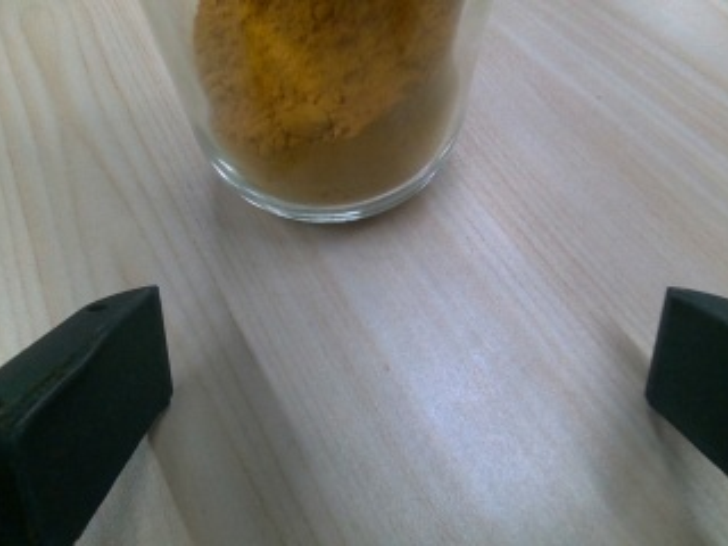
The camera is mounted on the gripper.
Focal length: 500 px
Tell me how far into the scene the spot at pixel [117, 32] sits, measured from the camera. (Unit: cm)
Depth: 18.4 centimetres.

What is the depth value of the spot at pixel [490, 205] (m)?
I'd estimate 0.149 metres.

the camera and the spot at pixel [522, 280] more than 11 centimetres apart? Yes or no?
Yes

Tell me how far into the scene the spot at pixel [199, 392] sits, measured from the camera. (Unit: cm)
The camera is 12.3 centimetres from the spot at pixel [199, 392].

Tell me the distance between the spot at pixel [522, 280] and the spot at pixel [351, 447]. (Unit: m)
Close to 0.064 metres.

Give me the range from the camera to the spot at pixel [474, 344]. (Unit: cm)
Roughly 12.9 centimetres.

